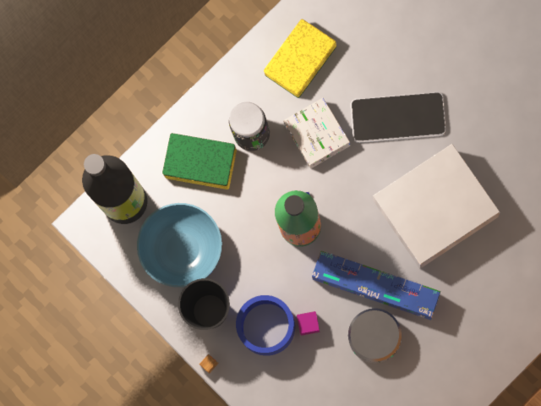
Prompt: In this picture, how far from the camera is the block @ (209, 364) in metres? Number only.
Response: 2.76

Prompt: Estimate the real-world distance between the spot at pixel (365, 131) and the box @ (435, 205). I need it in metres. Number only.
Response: 0.18

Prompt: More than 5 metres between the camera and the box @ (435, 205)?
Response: no

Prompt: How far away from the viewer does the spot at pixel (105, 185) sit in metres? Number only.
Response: 2.61

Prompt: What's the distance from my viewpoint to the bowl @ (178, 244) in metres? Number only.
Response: 2.82

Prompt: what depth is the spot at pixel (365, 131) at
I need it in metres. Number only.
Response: 2.83

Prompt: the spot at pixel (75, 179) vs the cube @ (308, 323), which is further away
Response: spot at pixel (75, 179)

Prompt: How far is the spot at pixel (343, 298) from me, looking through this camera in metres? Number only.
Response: 2.79

